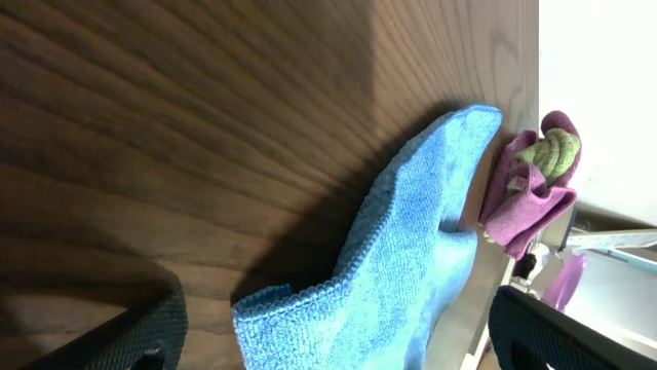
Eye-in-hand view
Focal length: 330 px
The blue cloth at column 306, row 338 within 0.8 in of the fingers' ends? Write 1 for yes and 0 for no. 0
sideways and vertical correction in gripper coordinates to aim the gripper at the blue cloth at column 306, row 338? 0.3 in left, then 1.4 in down
